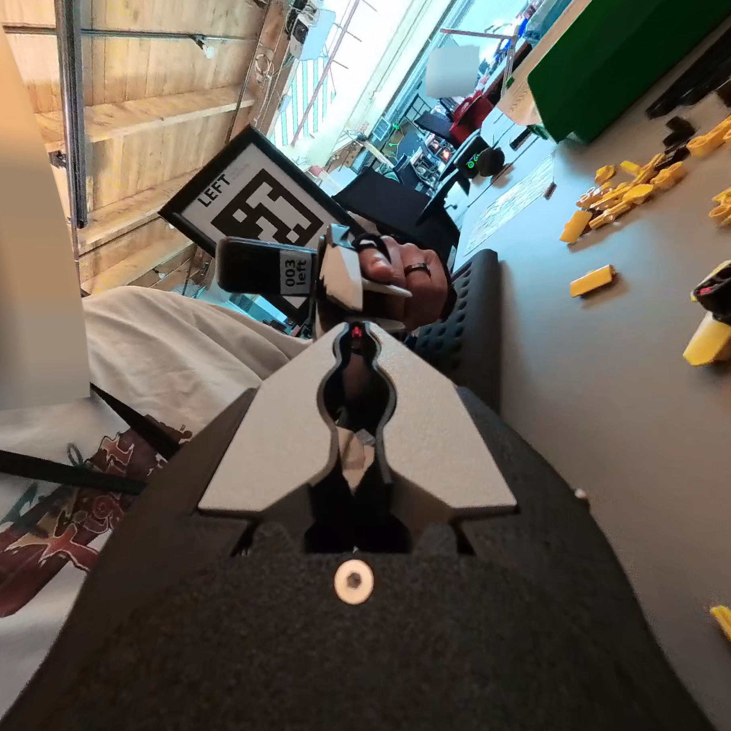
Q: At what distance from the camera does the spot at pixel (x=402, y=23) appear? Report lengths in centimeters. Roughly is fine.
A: 447 centimetres.
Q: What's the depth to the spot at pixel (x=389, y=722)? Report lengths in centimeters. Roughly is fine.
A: 4 centimetres.
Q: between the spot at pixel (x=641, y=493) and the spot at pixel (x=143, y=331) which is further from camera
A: The spot at pixel (x=143, y=331).
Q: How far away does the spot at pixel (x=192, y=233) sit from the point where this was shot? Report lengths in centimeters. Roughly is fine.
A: 57 centimetres.
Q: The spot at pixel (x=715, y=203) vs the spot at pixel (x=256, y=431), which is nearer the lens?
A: The spot at pixel (x=256, y=431).
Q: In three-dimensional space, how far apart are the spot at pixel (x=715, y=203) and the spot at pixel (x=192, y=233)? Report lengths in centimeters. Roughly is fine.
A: 65 centimetres.
